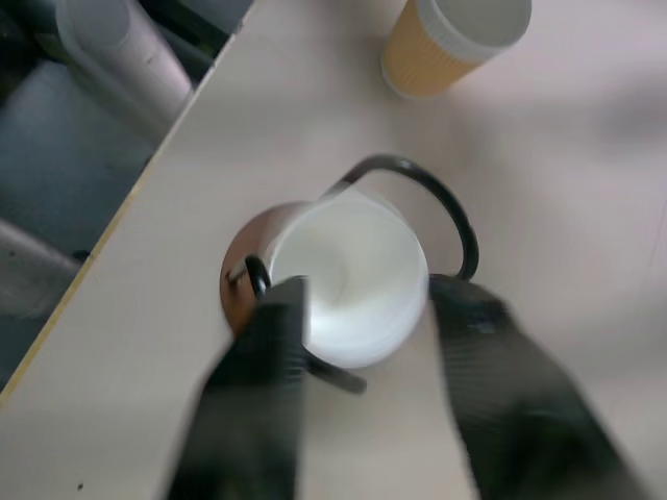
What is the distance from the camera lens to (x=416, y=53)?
0.851 ft

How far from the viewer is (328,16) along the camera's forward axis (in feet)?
0.974

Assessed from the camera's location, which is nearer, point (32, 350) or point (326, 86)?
point (32, 350)

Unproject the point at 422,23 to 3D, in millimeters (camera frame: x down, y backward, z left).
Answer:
(-133, -240, -55)

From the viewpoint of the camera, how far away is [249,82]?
0.898 feet

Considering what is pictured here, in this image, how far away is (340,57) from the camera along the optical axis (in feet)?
0.970

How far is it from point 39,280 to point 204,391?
459 mm

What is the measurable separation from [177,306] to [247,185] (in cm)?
8.6

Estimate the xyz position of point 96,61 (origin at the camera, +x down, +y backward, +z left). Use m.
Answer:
(-0.173, -0.375, 0.214)

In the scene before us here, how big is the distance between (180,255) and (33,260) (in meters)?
0.274

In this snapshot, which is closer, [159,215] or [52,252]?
[159,215]

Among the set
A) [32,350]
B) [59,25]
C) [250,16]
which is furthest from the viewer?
[59,25]

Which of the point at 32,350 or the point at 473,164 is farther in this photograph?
the point at 473,164

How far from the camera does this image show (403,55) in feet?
0.885

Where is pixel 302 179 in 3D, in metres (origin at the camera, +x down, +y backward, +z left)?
(-0.047, -0.275, 0.017)

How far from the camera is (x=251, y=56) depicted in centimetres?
27.6

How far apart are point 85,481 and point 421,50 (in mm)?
316

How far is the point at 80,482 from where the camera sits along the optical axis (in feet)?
0.723

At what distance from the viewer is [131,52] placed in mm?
388

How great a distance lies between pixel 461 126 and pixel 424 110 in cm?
3.2

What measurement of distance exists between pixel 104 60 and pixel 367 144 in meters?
0.270

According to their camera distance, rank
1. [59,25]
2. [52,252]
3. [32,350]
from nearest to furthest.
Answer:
1. [32,350]
2. [59,25]
3. [52,252]

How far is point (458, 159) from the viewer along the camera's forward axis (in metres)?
0.312
